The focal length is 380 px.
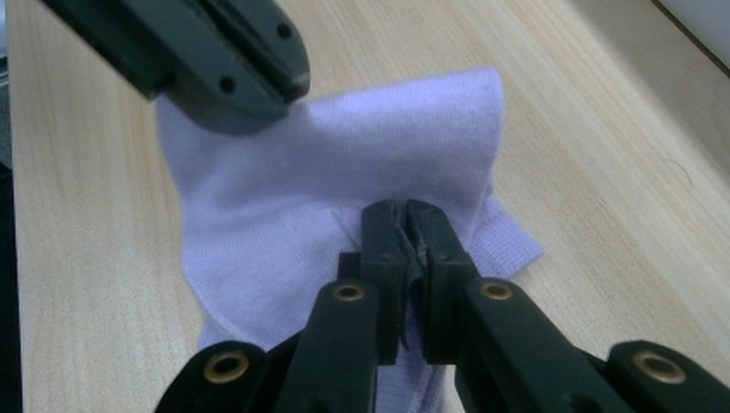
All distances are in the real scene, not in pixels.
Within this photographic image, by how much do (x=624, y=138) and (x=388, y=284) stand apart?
118mm

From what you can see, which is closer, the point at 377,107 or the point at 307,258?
the point at 377,107

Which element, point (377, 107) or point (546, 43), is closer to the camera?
point (377, 107)

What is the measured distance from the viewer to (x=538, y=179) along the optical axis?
13.0 cm

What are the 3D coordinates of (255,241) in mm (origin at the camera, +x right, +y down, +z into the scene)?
(-30, 10, 104)

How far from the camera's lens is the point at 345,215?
0.334 ft

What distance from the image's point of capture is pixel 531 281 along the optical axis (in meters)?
0.116

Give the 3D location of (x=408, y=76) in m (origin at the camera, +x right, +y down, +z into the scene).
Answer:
(0.018, -0.052, 0.151)

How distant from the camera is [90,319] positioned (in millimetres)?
119

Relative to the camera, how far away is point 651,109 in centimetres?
13.9

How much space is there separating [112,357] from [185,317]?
2.4cm

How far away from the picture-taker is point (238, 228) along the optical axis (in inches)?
4.17

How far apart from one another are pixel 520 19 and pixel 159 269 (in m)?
0.173

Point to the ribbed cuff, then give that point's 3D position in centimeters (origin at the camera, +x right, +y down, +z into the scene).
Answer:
(507, 246), at (4.3, 1.2, 11.2)

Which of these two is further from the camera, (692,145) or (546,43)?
(546,43)

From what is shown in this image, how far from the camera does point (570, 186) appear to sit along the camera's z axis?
5.05 inches

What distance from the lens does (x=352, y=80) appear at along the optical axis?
0.152m

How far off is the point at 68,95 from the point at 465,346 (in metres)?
0.184
